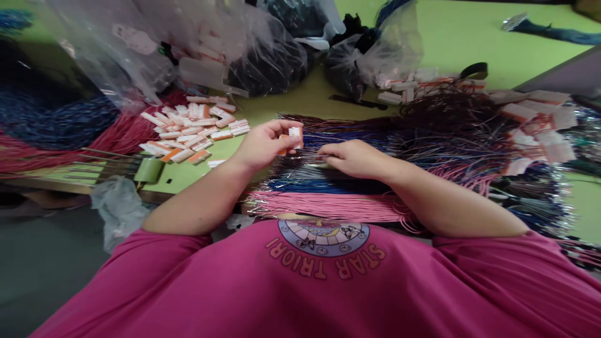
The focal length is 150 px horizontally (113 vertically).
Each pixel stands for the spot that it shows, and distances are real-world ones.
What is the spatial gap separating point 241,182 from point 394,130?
1.135 ft

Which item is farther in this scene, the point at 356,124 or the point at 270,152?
the point at 356,124

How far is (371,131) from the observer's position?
1.096ft

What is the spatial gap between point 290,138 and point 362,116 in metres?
0.248

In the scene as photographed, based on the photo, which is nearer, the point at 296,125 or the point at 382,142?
the point at 296,125

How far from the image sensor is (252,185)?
30.5cm

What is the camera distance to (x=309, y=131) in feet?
1.110

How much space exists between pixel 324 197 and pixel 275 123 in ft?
0.657

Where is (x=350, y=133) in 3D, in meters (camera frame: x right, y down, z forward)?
(0.110, -0.112, 0.340)

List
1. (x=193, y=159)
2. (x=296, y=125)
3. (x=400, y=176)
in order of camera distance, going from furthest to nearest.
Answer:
(x=193, y=159) > (x=296, y=125) > (x=400, y=176)

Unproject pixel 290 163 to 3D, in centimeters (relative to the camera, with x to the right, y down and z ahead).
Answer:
(-2.7, -1.8, 31.1)

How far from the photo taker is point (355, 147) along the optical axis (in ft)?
0.686

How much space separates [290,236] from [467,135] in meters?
0.351

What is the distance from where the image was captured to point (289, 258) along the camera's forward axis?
175 mm

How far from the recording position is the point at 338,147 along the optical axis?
0.217 m

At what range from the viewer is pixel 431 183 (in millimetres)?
198

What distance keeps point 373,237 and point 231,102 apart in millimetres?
471

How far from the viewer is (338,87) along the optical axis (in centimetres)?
36.9

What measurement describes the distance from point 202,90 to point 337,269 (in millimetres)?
543

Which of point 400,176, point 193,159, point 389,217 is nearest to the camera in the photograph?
point 400,176

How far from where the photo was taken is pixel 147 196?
1.040 ft

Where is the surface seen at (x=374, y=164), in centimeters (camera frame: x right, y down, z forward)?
(9.9, -1.1, 20.7)

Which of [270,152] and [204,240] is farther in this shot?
[204,240]
